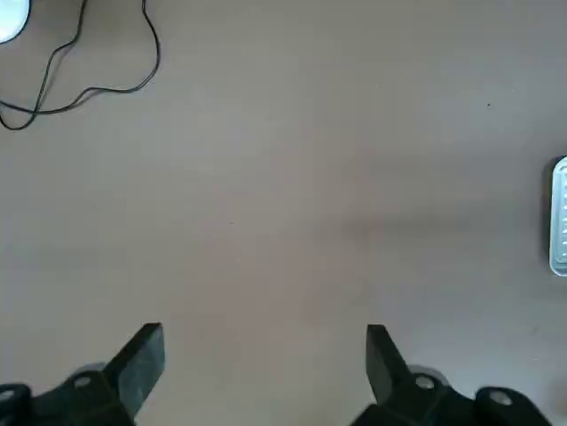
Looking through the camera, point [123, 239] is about 61 cm away.
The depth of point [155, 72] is 55 cm.
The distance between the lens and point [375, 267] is 59 cm.
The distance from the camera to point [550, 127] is 53 cm.
